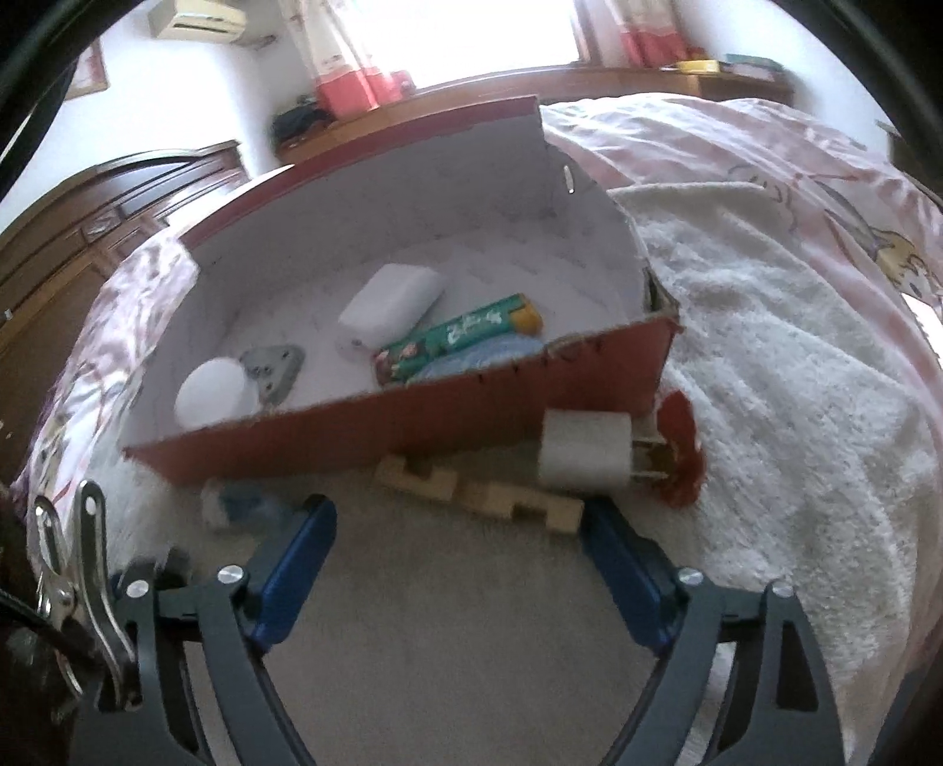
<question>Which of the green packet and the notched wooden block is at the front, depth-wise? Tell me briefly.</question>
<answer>The notched wooden block, I think.</answer>
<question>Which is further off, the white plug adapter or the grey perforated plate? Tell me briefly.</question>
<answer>the grey perforated plate</answer>
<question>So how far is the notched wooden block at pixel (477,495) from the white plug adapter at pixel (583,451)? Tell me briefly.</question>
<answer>Around 1.6 inches, point to point.</answer>
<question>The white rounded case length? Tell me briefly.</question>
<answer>Maybe 2.5 inches.</answer>
